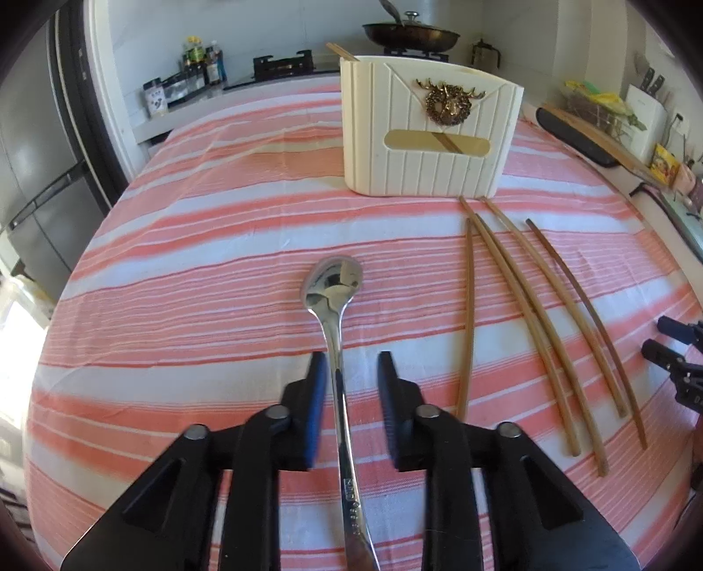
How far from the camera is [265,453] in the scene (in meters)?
0.060

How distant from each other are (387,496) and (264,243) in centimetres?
18.7

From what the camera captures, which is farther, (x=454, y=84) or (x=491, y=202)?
(x=491, y=202)

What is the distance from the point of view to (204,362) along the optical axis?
0.465 feet

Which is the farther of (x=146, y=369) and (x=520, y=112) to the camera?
(x=520, y=112)

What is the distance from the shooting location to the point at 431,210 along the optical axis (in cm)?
22.2

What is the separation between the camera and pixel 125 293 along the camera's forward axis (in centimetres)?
17.5

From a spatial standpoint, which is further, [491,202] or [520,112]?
[520,112]

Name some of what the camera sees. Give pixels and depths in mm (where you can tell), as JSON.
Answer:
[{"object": "steel spoon", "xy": [336, 285], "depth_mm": 164}, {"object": "fridge", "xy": [38, 154]}, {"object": "cream utensil holder", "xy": [421, 145], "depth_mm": 196}]

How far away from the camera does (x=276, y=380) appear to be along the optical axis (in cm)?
13.6

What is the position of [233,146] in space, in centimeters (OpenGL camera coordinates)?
(-17.4, 21.8, -34.0)

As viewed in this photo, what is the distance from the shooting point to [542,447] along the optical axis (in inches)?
4.01

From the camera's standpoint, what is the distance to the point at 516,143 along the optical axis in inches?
13.88

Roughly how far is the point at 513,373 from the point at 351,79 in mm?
228

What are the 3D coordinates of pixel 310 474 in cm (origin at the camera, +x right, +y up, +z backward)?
(-1.8, -8.6, -10.5)

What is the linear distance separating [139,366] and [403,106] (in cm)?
26.6

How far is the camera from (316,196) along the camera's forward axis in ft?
0.779

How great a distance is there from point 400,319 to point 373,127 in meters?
0.148
